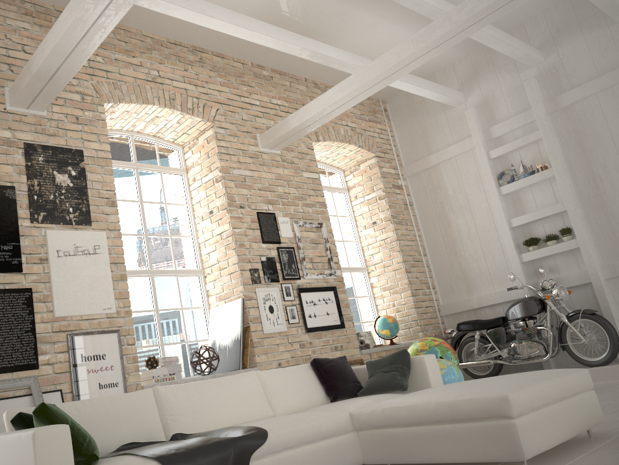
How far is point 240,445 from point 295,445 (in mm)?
433

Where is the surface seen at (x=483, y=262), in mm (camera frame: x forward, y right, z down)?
(8744, 2463, 428)

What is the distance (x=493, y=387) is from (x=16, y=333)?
352cm

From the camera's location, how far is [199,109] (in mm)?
6733

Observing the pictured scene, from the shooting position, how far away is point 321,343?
23.0ft

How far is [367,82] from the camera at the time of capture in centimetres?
625

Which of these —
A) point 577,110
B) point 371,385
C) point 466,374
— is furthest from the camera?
point 466,374

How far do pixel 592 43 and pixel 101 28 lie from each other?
6.32 m

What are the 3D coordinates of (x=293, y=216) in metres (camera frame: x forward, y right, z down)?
(7.35, -0.21, -0.20)

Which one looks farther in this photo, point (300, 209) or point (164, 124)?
point (300, 209)

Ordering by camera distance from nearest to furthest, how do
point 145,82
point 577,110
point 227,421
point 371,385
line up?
point 227,421 → point 371,385 → point 145,82 → point 577,110

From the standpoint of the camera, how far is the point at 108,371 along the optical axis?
193 inches

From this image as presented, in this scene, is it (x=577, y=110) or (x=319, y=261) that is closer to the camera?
(x=319, y=261)

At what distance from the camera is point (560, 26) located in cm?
815

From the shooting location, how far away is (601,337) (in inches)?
289

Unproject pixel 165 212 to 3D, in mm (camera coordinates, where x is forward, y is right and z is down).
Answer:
(6777, -1720, -234)

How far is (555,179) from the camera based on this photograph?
8138 millimetres

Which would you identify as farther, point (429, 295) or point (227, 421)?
point (429, 295)

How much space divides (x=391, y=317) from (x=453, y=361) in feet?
4.47

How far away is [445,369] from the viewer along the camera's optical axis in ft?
20.1

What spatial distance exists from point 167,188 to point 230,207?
0.90 metres

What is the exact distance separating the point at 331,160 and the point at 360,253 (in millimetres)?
1527

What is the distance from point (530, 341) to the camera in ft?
25.6
